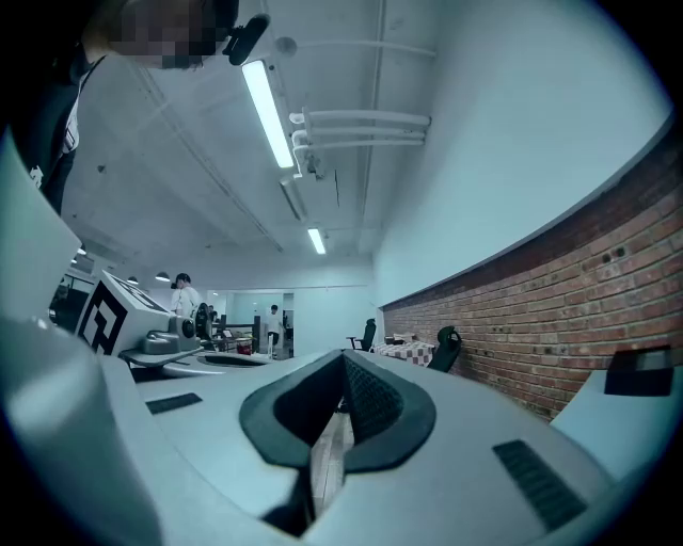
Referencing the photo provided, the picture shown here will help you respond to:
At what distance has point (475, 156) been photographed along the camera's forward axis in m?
0.729

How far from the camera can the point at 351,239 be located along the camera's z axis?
13.865ft

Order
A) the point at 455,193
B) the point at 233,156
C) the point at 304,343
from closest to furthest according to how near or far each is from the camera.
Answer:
the point at 455,193 → the point at 233,156 → the point at 304,343

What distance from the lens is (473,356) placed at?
1017 millimetres

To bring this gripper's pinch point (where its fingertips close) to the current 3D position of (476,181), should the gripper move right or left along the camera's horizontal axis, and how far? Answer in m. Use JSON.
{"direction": "right", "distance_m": 0.859}

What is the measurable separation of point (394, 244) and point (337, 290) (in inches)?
98.46

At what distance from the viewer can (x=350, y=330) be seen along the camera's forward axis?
14.371ft

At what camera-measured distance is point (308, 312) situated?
4530mm

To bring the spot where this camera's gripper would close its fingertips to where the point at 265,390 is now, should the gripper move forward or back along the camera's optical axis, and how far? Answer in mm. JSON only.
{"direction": "back", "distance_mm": 55}

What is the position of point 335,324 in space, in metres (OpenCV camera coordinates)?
(-0.253, 1.524, 4.429)

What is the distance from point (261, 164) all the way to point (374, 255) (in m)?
3.558

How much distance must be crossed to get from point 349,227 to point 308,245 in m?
1.655

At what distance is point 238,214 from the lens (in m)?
3.107

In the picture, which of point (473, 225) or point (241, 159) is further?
point (241, 159)

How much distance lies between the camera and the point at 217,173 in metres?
1.982

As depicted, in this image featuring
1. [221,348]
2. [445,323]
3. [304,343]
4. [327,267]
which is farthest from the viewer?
[327,267]

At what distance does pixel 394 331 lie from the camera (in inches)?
131.30

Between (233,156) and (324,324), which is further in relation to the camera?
(324,324)

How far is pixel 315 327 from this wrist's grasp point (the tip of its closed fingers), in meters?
4.655

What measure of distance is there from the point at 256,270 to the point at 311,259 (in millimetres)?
1815

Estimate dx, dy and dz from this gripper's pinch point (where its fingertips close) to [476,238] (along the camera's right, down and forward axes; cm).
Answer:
(87.7, -27.0, 77.1)

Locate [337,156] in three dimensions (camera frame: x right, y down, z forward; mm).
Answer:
(-97, -1633, 1999)

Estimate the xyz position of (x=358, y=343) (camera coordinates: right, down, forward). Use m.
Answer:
(0.318, 1.718, 3.593)

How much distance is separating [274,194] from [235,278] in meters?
3.453

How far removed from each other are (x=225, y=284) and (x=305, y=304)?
2.835 metres

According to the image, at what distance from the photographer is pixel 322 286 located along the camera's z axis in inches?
186.03

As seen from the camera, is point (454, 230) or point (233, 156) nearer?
point (454, 230)
